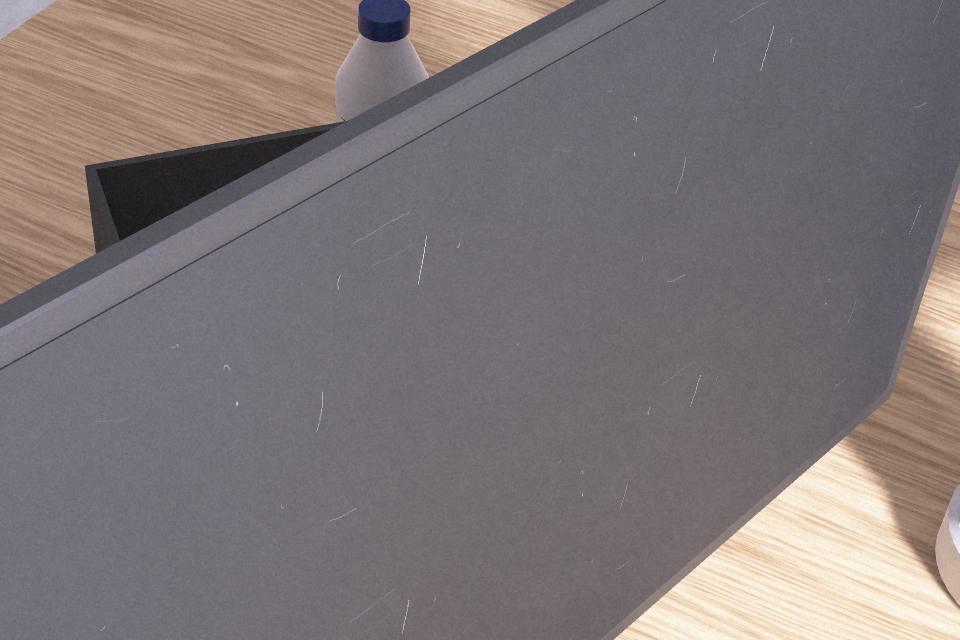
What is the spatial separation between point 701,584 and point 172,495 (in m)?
0.50

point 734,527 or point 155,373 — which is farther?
point 734,527

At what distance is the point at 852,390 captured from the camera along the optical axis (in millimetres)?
757

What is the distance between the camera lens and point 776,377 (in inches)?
26.46

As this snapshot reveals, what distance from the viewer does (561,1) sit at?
1.26 meters

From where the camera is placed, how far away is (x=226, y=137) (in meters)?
1.11

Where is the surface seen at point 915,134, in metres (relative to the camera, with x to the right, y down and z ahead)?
(0.172, -0.073, 0.647)

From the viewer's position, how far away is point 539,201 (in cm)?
45.7

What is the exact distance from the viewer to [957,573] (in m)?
0.84

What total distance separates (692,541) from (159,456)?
0.36 metres

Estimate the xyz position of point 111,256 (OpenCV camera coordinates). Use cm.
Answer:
(-7.8, -1.3, 34.6)

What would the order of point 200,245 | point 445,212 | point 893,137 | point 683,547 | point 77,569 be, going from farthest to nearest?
point 683,547, point 893,137, point 445,212, point 77,569, point 200,245

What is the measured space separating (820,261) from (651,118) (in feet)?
0.61

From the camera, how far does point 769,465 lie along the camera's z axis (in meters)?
0.72

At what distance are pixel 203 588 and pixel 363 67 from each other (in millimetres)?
561

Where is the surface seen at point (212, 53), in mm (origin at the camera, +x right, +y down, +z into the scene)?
(-193, -192, 1183)

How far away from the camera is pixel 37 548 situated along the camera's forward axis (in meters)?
0.37

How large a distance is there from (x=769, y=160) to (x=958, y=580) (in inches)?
14.64

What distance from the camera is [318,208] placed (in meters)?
0.38

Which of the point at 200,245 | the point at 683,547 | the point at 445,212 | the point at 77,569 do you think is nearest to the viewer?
the point at 200,245

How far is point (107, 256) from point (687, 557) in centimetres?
41.3

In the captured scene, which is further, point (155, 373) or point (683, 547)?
point (683, 547)

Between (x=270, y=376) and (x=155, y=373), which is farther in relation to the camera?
(x=270, y=376)
